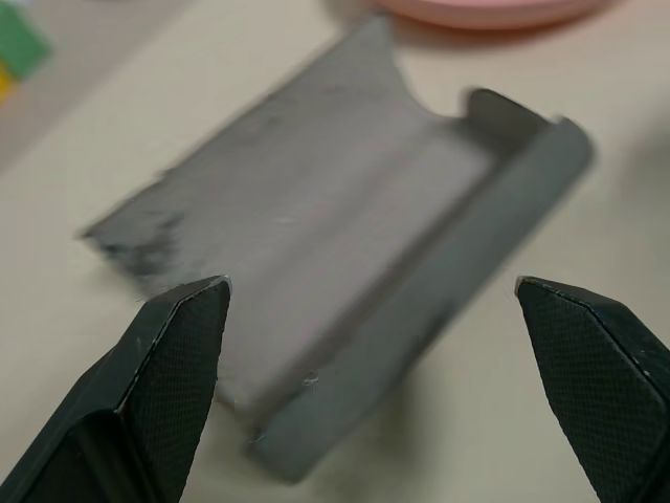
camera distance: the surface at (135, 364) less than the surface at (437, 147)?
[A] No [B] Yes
[B]
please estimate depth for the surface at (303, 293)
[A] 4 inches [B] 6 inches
[B]
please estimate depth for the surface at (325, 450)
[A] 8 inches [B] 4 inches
[B]
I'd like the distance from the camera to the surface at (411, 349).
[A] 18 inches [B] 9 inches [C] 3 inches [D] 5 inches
[D]
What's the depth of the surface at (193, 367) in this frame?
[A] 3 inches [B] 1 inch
[A]
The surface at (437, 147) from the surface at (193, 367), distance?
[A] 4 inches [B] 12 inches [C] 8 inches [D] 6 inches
[D]
